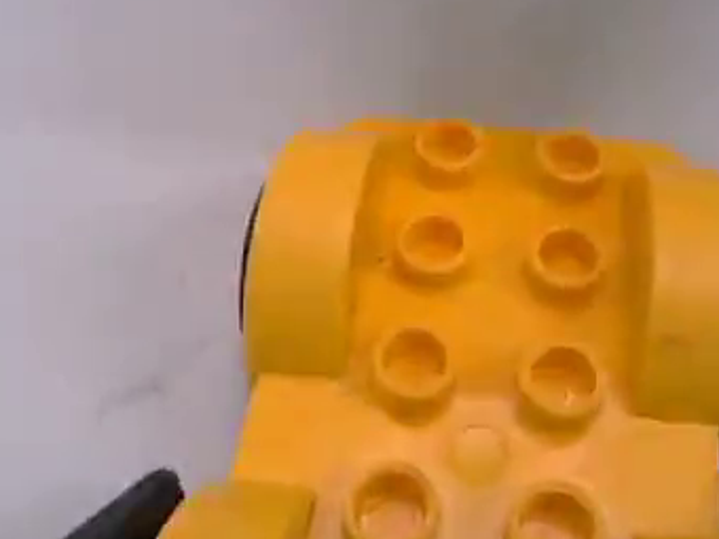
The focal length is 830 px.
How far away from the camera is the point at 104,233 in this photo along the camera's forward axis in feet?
0.447

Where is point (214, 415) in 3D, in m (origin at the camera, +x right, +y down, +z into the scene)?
(-0.019, 0.020, 0.117)

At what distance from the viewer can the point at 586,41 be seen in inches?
6.06

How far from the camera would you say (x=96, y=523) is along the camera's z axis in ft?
0.269

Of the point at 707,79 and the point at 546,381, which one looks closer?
the point at 546,381

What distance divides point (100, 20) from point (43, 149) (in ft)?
0.112

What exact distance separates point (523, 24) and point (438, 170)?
71mm

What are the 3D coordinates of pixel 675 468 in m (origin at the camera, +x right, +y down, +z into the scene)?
(0.033, 0.021, 0.085)

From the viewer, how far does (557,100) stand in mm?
146

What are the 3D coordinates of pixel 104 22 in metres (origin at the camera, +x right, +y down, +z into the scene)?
(-0.050, -0.049, 0.166)

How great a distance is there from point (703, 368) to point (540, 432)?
0.019m

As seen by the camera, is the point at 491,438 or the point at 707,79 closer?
the point at 491,438

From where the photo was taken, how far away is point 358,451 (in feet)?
0.291

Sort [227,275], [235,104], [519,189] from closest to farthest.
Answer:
[519,189] → [227,275] → [235,104]

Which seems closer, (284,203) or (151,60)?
(284,203)

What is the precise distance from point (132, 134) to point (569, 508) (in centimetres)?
10.1

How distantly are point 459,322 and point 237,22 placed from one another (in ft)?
0.311

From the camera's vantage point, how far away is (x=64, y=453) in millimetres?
116

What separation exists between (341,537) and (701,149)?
9.4 centimetres

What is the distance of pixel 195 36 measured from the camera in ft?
0.530

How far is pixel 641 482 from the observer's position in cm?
8.4

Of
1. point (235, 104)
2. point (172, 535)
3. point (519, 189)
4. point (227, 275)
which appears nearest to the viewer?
point (172, 535)

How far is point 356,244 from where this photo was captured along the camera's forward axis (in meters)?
0.094
